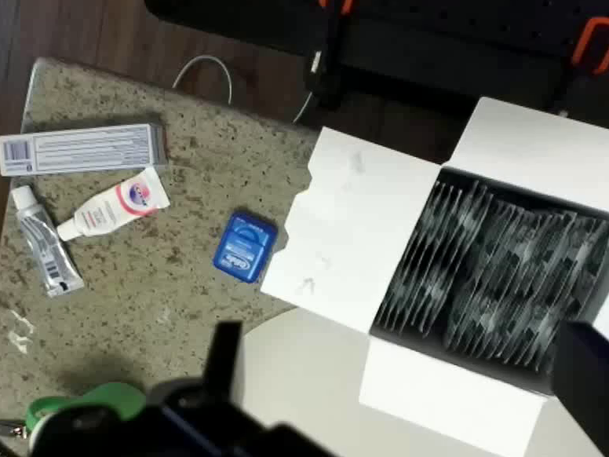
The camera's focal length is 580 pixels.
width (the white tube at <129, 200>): 3.3 cm
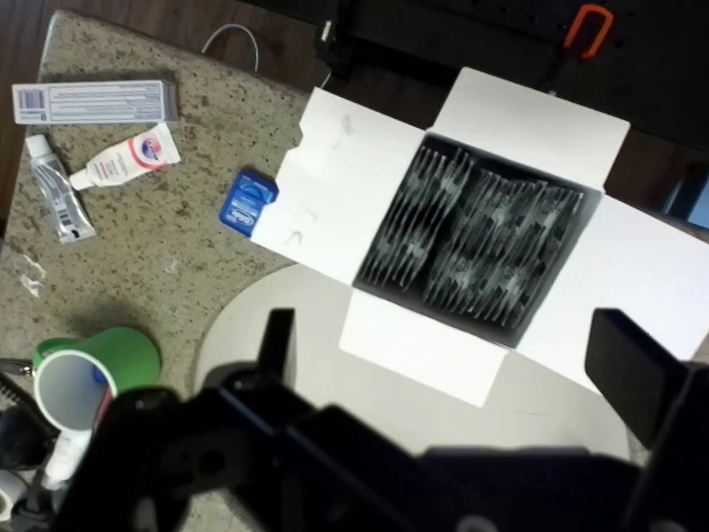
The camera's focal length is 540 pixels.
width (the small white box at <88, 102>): 3.3 cm
